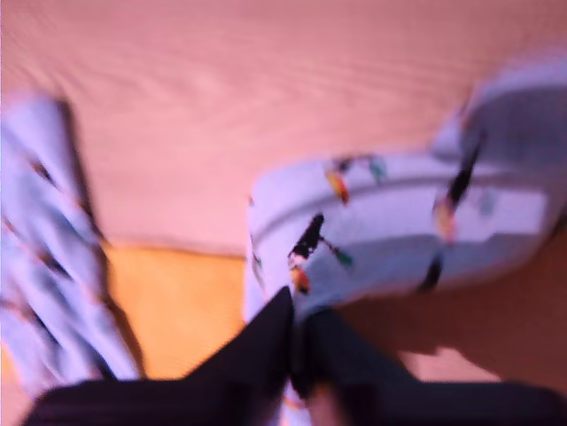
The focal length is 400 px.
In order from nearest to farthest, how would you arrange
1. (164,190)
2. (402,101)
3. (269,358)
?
1. (269,358)
2. (402,101)
3. (164,190)

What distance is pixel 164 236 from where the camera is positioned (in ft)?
0.754

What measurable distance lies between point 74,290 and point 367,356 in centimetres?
19.0

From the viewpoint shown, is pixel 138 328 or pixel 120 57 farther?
pixel 120 57

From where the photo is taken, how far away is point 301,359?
11.0 centimetres

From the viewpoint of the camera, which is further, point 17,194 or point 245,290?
point 17,194

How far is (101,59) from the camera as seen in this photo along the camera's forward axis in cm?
25.5

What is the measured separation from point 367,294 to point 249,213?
7.2cm

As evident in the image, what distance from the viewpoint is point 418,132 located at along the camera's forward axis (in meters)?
0.199

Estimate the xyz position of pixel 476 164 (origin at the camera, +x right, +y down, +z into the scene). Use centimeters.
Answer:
(8.2, -2.2, 17.7)

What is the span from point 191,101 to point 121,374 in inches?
6.08

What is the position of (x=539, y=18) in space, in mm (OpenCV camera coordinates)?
(119, -93, 190)

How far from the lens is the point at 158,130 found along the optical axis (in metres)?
0.239

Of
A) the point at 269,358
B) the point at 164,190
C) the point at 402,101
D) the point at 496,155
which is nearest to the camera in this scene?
the point at 269,358

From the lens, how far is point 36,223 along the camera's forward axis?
9.37 inches

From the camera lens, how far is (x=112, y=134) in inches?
9.72

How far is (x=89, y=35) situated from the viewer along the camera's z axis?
26.0 centimetres

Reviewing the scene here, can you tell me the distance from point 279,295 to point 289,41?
0.157 meters

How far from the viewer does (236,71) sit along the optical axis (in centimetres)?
22.9

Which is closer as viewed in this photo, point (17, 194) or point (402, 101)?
point (402, 101)

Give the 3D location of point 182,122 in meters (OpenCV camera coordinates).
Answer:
(-0.062, -0.054, 0.235)

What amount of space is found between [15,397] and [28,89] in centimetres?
19.7

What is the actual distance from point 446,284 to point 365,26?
138mm
